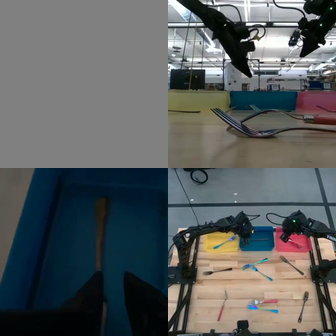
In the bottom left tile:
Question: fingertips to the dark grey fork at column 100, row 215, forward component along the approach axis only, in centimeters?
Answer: 14.4 cm

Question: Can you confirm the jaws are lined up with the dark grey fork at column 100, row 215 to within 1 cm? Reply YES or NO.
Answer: NO

